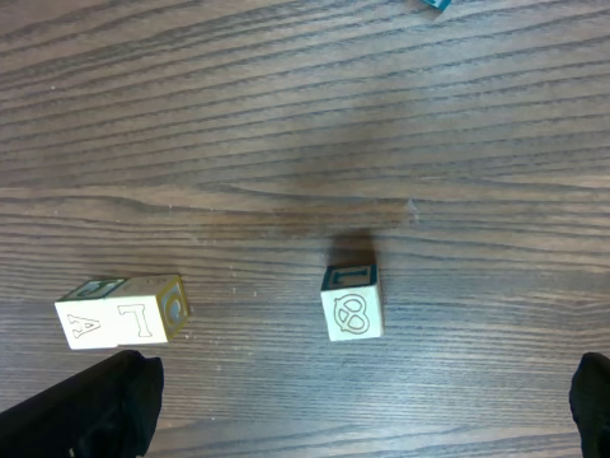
The pale wooden cube at 351,285 — how wide is it in reality?
Answer:
I'd estimate 2.9 centimetres.
